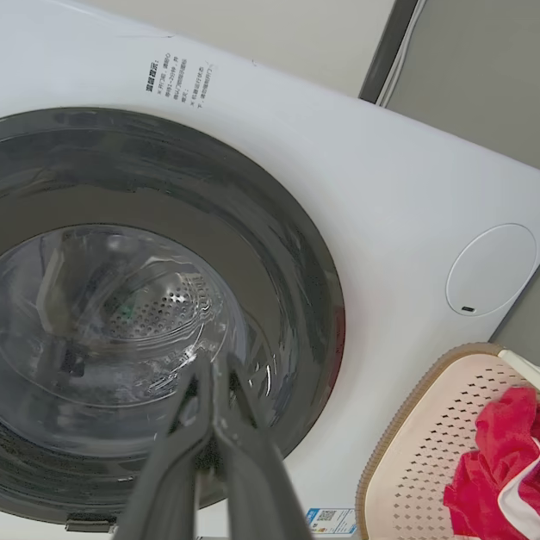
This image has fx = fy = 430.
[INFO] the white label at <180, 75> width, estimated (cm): 3.2
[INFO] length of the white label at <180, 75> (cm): 4.7
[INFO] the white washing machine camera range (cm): 34.0
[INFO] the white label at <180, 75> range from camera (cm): 31.4
